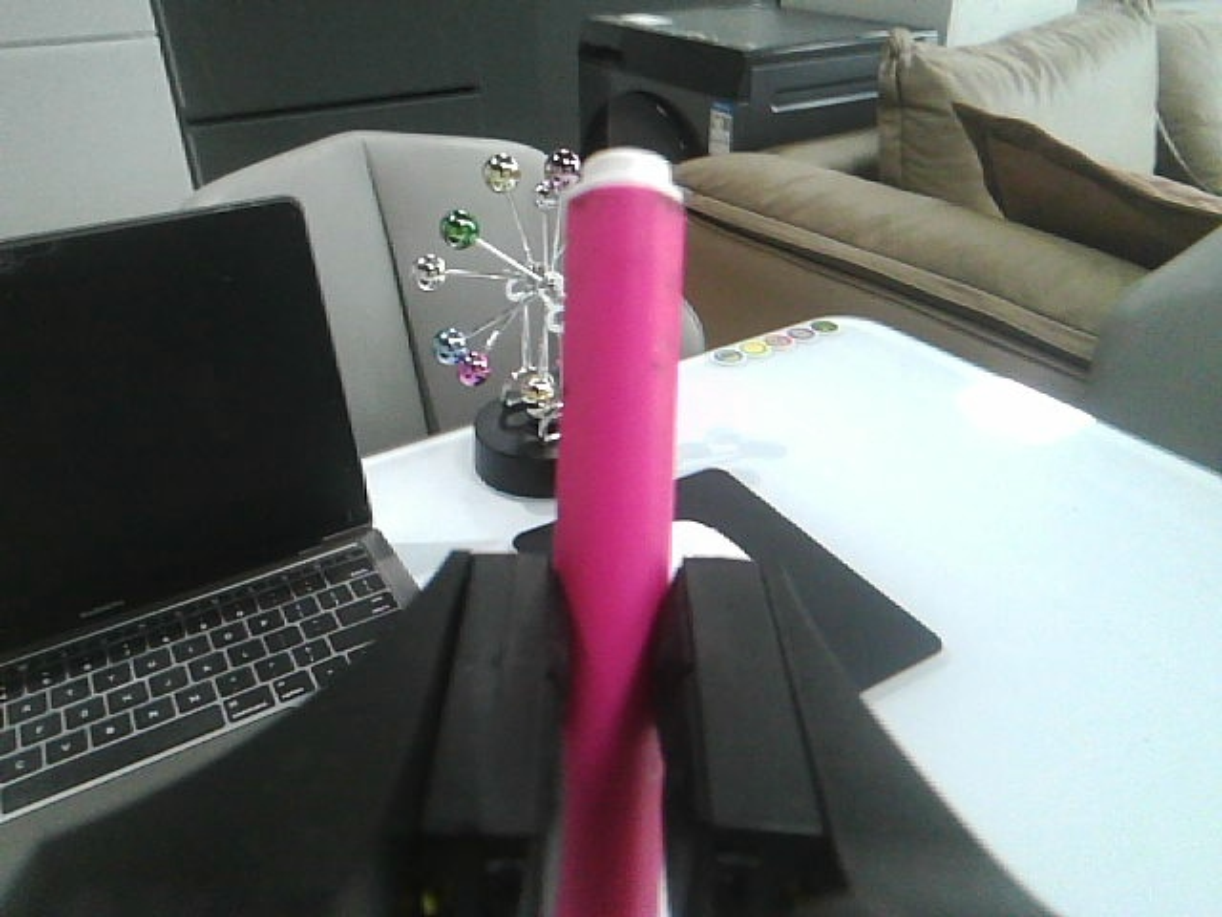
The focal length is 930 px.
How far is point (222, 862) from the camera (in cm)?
6.2
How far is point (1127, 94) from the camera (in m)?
1.844
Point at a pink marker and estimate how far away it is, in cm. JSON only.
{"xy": [625, 205], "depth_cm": 10.8}
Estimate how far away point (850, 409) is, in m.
0.728
